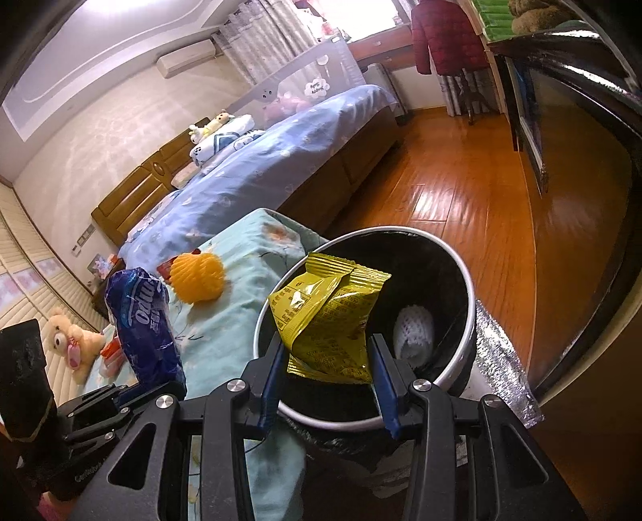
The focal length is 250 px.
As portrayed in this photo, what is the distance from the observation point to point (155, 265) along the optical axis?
0.577 m

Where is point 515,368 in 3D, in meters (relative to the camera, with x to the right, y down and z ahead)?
(0.305, 0.149, 0.294)

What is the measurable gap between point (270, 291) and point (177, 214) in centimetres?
59.3

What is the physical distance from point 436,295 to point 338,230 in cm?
91.9

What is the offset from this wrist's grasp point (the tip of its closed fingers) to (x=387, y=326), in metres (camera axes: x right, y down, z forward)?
(0.084, 0.034, 0.203)

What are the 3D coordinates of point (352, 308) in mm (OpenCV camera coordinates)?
(11, 14, 106)

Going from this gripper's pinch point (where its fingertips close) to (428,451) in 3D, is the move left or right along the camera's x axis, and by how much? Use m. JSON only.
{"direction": "right", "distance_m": 0.025}

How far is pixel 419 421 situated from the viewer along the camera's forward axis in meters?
0.063

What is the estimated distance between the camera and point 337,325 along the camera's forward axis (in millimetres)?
108

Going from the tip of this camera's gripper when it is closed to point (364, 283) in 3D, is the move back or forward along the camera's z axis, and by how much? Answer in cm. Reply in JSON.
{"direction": "back", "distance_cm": 2.1}

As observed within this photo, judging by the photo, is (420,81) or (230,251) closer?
(230,251)

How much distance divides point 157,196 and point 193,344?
8.370 feet

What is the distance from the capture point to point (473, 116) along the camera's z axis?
146.9 cm

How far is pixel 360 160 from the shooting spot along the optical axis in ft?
3.984

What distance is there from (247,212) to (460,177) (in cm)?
99.8

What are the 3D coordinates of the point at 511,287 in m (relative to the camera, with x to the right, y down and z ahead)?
(0.538, 0.035, 0.571)

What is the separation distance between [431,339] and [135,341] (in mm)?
303

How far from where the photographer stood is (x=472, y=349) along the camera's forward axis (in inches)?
5.87

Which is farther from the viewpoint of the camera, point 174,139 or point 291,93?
point 174,139

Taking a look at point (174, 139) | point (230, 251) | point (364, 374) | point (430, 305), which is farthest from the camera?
point (174, 139)

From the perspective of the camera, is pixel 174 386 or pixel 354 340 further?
pixel 174 386

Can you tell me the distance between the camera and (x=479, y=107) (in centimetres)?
142.8

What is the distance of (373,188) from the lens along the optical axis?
1290mm

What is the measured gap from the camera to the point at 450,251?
0.624 ft

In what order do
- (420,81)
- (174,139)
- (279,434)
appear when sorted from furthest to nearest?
(174,139), (420,81), (279,434)

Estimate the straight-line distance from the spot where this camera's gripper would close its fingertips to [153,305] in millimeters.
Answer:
134

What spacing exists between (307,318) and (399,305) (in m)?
0.234
